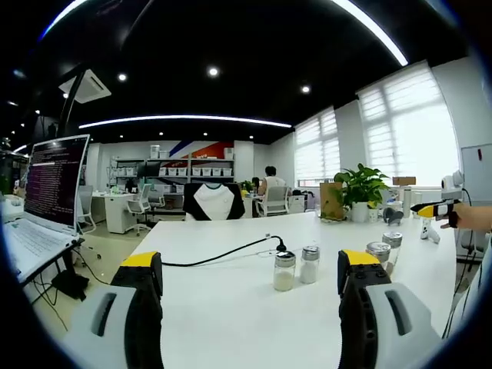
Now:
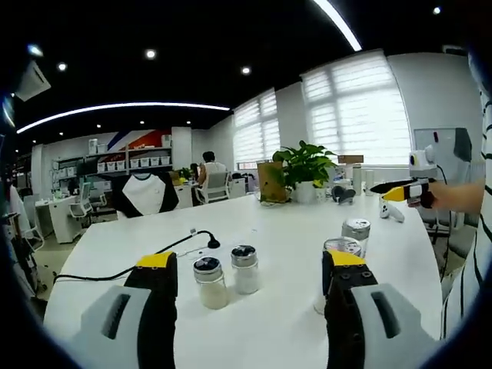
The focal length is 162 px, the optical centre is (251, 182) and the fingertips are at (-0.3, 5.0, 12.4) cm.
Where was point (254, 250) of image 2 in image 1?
[319, 250]
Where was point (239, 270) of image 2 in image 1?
[306, 263]
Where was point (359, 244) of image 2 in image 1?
[385, 247]
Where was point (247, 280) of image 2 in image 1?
[310, 273]
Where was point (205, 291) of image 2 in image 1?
[278, 275]
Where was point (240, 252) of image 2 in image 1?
[309, 250]
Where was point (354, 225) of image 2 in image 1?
[390, 236]
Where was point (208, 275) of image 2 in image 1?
[285, 262]
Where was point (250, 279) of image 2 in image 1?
[312, 272]
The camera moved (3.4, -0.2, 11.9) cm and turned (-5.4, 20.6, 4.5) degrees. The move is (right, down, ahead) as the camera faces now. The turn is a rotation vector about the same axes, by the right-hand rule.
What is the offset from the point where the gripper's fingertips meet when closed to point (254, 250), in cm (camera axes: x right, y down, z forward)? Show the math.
In image 1: (319, 250)
Lens distortion: too large to triangulate
Depth by eye ≈ 25.9 cm
Right of the camera ≈ 0.6 cm
Down from the camera ≈ 11.7 cm
From the fingertips = (right, down, depth) − fingertips = (0.6, 11.7, 25.9) − (-0.3, 5.0, 12.4) = (0.9, 6.7, 13.5) cm
Is that point where the fingertips would close? no
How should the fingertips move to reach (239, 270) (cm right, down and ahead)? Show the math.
In image 1: (306, 263)
Lens distortion: too large to triangulate
Depth by eye ≈ 24.0 cm
Right of the camera ≈ -1.9 cm
Down from the camera ≈ 14.6 cm
From the fingertips = (right, down, depth) − fingertips = (-1.9, 14.6, 24.0) − (-0.3, 5.0, 12.4) = (-1.6, 9.6, 11.6) cm
Is that point where the fingertips would close? no
